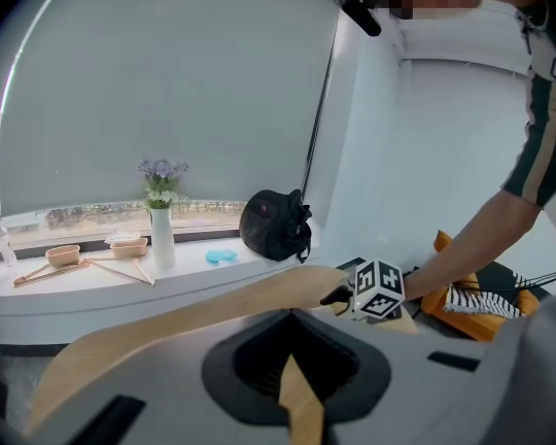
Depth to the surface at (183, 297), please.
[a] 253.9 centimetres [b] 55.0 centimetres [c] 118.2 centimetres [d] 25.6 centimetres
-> [b]
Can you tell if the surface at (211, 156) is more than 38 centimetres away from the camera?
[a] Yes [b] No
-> [a]
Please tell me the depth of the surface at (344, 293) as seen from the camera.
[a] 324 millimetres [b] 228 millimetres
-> [a]
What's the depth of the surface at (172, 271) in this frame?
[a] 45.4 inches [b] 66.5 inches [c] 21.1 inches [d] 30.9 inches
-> [c]
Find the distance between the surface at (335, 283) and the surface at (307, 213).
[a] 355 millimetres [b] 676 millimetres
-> [a]
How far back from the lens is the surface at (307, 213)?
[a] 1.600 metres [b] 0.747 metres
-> [b]
